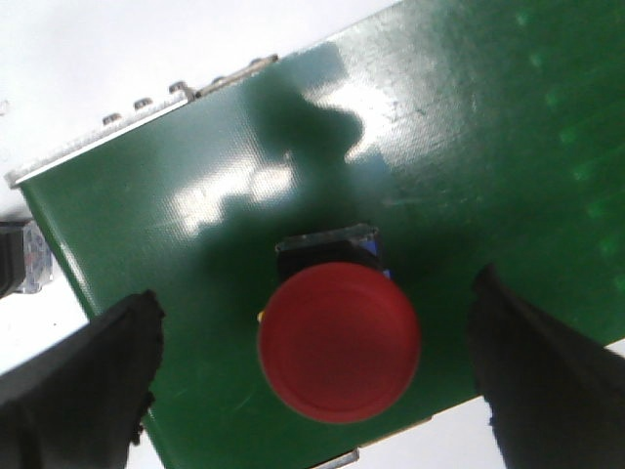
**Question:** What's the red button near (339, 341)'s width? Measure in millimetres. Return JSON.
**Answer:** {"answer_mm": 40}

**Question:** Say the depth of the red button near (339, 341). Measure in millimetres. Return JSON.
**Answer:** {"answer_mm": 117}

